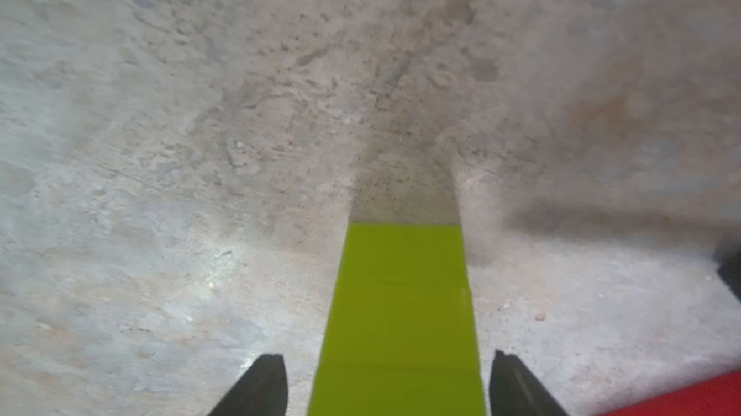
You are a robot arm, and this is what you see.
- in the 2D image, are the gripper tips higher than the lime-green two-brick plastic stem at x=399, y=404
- yes
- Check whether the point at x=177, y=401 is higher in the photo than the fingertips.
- no
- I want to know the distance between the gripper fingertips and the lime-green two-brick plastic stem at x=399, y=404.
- 2.9cm
